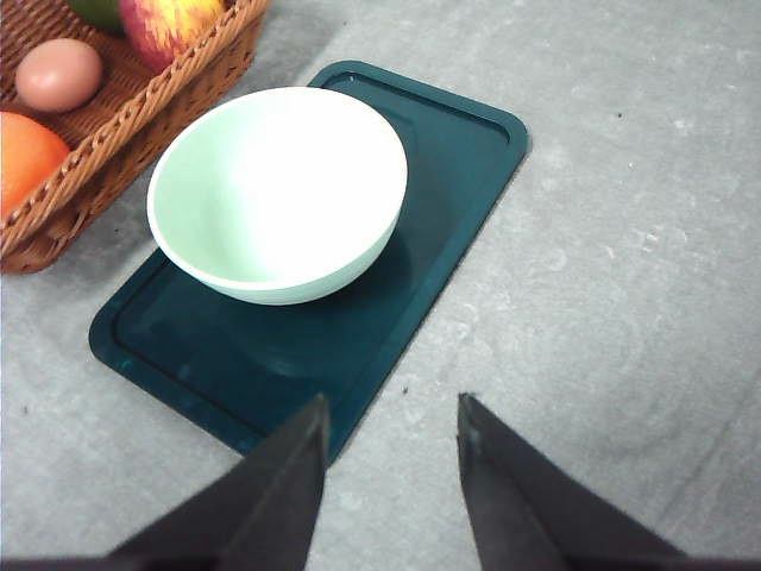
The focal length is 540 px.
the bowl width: 12.7 cm
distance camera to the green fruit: 39.4 cm
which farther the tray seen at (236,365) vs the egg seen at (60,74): the egg
